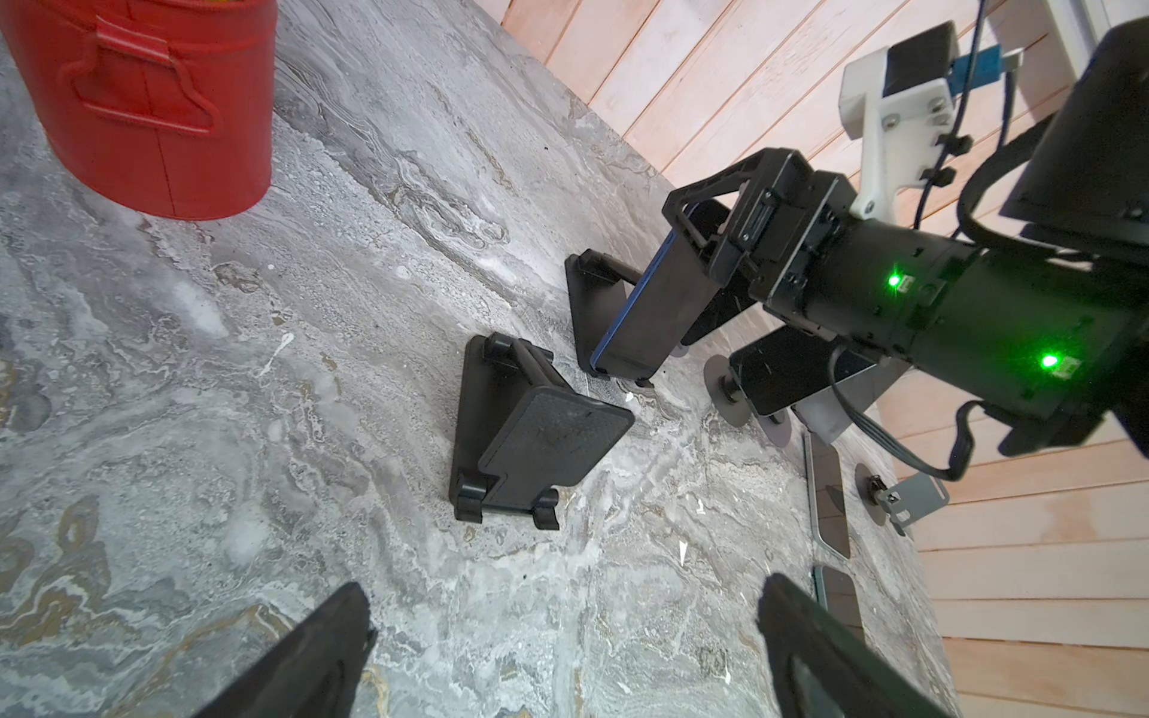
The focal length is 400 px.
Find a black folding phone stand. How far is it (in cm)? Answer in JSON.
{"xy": [536, 432], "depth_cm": 21.2}
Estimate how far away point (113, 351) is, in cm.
18.6
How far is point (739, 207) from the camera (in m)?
0.210
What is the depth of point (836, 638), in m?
0.071
